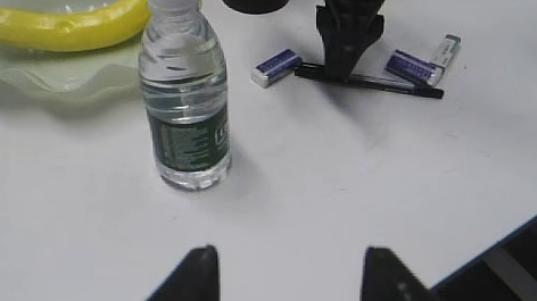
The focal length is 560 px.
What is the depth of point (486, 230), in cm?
42.2
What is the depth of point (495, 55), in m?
0.56
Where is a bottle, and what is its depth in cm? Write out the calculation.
Pixel: (181, 55)
Edges: (140, 79), (225, 74)
Span in the image = sqrt((225 - 140)^2 + (79 - 74)^2) = 85 px
Actual span ≈ 5.6 cm
Distance = focal length * actual span / span in the image = 560 * 5.6 / 85 = 36.9 cm
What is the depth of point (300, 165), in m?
0.46
